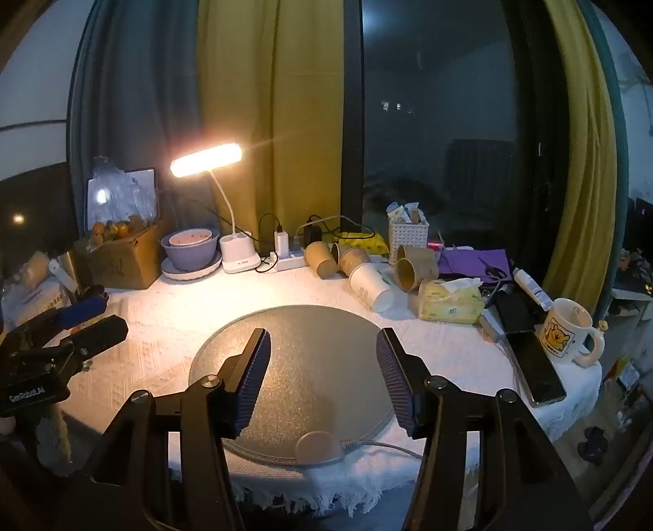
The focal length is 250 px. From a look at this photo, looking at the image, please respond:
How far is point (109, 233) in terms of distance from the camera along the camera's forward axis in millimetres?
438

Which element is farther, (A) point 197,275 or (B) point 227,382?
(A) point 197,275

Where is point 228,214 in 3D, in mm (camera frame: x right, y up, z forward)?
(-257, 144, 636)

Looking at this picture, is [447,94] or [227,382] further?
[447,94]

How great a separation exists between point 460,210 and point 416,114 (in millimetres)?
407

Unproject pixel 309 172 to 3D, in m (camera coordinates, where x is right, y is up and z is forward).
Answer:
(-0.036, 0.245, 0.612)

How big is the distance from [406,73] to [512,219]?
2.618ft

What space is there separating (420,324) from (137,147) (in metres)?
0.865

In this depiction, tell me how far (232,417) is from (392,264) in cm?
62.6

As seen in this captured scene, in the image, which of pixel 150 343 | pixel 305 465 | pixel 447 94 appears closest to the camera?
pixel 305 465

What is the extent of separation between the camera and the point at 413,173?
0.746 meters

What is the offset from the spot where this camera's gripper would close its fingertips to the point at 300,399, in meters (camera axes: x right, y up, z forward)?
(-0.029, -0.130, 0.156)

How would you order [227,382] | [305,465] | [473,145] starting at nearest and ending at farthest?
[227,382] → [305,465] → [473,145]

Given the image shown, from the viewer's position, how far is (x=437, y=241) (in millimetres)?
635

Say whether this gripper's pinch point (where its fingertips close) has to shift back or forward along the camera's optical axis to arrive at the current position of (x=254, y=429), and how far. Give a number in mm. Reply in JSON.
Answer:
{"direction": "forward", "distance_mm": 111}

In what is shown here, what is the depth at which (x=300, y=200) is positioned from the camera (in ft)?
2.132

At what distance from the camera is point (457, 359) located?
13.00 inches

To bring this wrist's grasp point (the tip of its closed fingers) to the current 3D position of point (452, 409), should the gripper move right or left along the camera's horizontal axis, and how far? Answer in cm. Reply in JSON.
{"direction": "right", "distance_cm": 3.7}

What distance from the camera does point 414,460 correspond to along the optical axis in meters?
0.197

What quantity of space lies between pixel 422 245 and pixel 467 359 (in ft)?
1.147

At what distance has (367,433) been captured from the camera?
23.7cm

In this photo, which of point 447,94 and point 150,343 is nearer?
point 150,343

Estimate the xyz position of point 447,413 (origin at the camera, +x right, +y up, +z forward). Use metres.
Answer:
(0.036, -0.042, 0.057)

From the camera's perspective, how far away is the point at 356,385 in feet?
1.002

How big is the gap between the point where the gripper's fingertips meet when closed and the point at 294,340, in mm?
281

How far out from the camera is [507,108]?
700 mm

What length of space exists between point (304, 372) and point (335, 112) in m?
0.562
